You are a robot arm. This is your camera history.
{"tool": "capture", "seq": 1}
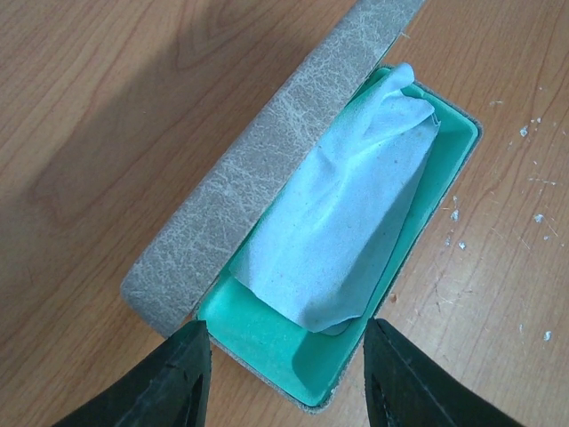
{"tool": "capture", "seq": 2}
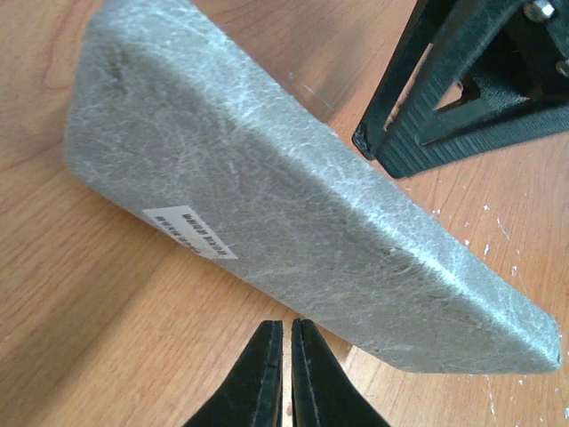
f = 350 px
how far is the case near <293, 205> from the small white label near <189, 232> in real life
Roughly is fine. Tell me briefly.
Somewhere around 40 mm.

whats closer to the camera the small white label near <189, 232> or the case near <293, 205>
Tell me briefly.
The case is closer to the camera.

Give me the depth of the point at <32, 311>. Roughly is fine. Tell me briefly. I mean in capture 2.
Roughly 108 mm from the viewpoint.

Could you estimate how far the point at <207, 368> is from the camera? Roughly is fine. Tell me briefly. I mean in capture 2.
That's 132 mm.

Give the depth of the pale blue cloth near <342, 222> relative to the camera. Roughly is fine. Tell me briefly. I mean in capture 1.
Looks like 173 mm.

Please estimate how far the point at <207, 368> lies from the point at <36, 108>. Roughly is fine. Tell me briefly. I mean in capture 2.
113 mm or so.

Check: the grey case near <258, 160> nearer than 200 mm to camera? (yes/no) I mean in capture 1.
Yes

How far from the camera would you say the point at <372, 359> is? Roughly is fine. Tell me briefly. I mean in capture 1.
The point at <372, 359> sits about 92 mm away.

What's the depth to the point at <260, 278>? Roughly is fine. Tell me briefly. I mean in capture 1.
The depth is 151 mm.

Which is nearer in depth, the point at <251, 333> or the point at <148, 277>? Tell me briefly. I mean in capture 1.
The point at <148, 277> is in front.

